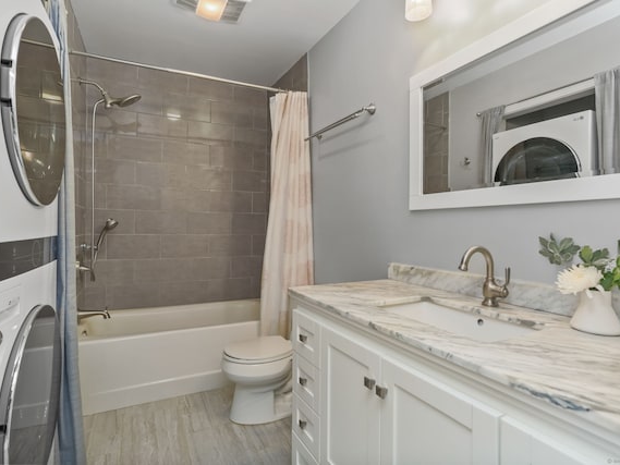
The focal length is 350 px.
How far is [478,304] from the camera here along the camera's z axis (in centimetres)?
122

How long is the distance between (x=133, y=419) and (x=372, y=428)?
1.69m

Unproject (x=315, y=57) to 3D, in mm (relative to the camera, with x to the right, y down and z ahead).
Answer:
(41, -1298, 2558)

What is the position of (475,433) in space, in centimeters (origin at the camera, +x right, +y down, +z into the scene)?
(34, 41, 69)

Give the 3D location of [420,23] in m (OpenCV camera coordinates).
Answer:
(0.52, -0.98, 1.62)

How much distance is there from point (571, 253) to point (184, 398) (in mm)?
2319

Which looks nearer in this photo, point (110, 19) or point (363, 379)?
point (363, 379)

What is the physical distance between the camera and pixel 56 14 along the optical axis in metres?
1.27

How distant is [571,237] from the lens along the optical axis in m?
1.06

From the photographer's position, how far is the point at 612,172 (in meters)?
0.96

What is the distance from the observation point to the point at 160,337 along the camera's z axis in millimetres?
2327

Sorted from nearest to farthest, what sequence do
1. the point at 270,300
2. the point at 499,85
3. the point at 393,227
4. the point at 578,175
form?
the point at 578,175, the point at 499,85, the point at 393,227, the point at 270,300

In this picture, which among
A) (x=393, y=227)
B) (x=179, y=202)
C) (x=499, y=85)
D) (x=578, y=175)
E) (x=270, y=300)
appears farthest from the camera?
(x=179, y=202)

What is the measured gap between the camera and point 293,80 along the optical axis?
9.49 ft

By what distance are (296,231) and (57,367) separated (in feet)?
5.34

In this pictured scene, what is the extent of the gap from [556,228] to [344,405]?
90 cm

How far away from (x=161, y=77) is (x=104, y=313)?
77.4 inches

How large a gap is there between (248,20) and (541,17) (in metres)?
1.74

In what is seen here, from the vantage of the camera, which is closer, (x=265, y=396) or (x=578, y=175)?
(x=578, y=175)

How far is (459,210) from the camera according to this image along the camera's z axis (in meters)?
1.44

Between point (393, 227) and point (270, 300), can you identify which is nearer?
point (393, 227)

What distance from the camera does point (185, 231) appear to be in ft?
10.1

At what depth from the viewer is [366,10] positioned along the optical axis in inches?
78.4
